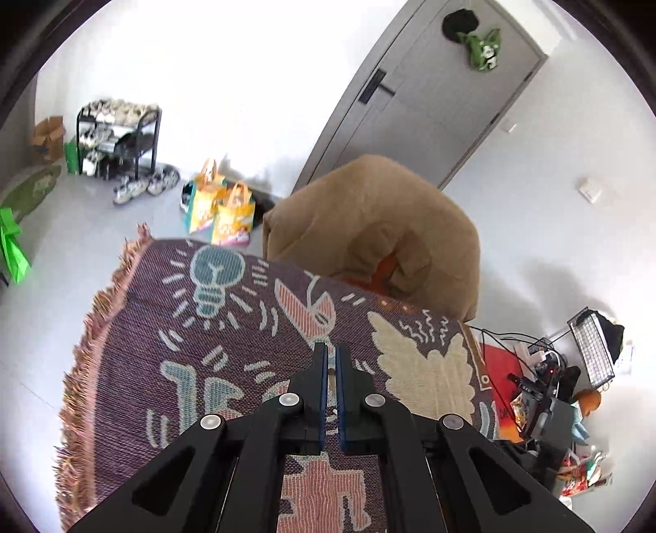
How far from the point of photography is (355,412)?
76 mm

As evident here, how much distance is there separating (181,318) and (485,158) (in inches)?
64.96

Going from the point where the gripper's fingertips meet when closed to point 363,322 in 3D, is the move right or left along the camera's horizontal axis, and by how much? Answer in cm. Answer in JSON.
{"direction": "right", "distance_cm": 5.4}

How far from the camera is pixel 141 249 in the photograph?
0.911 ft

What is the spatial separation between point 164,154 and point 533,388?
210.6cm

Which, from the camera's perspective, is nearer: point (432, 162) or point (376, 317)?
point (376, 317)

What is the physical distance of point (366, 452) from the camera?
6.7 cm

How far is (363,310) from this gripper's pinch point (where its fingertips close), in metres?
0.288

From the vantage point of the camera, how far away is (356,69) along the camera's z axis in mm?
944

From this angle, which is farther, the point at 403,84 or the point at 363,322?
the point at 403,84

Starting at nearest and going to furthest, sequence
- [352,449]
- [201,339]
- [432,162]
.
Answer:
[352,449] < [201,339] < [432,162]

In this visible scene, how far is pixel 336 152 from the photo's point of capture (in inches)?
52.89

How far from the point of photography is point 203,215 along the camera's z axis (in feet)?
3.703

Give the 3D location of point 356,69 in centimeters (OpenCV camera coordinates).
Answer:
(14.0, -111.4, 94.6)

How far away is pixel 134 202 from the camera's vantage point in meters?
1.089

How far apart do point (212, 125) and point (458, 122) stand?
1459mm

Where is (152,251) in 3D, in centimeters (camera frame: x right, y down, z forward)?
(-24.7, -4.7, 28.7)

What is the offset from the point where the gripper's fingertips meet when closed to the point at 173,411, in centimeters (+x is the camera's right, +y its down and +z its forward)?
(-16.1, 9.5, 7.0)

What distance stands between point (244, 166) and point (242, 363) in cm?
146.9

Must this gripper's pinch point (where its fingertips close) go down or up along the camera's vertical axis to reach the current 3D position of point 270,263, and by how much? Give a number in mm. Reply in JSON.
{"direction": "up", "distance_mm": 69}

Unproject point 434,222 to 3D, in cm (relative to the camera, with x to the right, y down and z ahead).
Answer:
(24.8, -15.0, 54.7)

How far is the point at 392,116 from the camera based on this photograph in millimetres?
1152

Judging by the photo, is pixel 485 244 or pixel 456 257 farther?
pixel 485 244

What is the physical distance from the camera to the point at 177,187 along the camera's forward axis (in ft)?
4.313

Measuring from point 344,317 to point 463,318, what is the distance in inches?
15.52

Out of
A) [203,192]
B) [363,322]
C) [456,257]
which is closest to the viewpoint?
[363,322]

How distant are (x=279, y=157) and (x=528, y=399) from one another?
5.382ft
